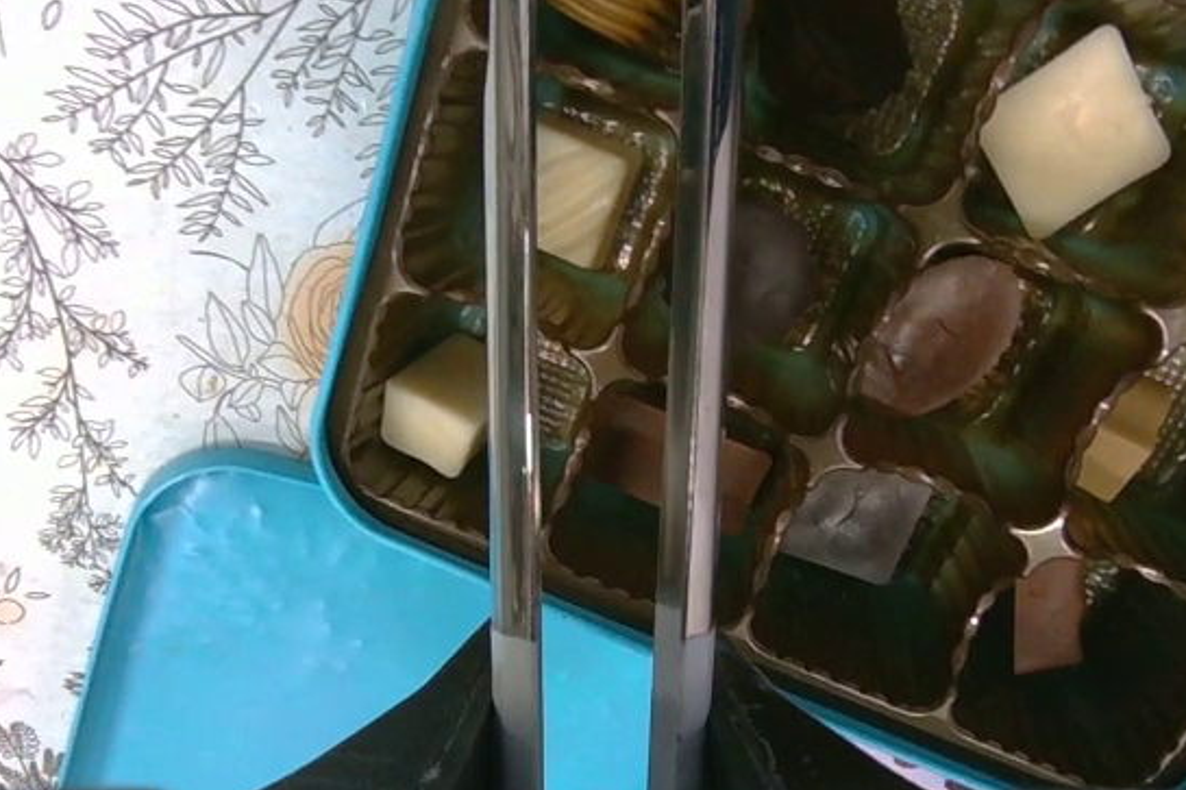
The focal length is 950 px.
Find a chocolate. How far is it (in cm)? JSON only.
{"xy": [1071, 99], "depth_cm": 16.3}
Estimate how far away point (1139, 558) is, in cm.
17.6
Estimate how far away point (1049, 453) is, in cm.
18.6
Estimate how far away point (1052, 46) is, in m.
0.170
